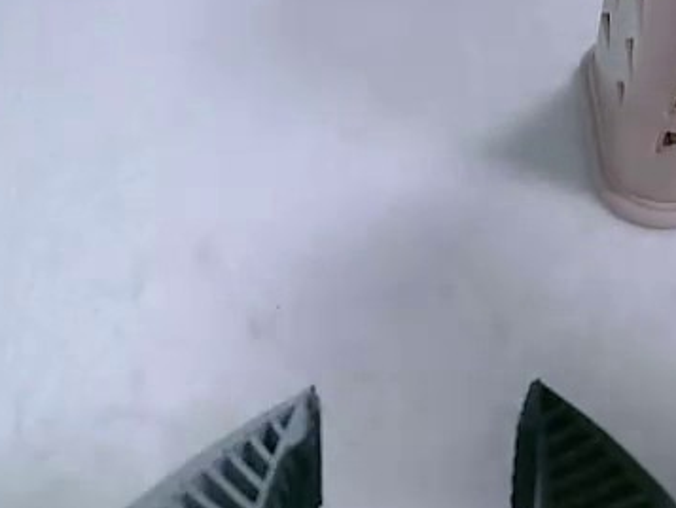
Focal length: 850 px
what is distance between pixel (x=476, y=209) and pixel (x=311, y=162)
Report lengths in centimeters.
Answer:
~6.0 centimeters
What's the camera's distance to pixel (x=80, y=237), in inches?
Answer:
~11.5 inches
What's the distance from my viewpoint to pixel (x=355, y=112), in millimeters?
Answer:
~307 millimeters
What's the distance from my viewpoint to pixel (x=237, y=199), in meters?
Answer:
~0.292 meters
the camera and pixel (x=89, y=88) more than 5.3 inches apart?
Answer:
yes
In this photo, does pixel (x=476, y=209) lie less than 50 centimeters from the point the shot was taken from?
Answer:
yes
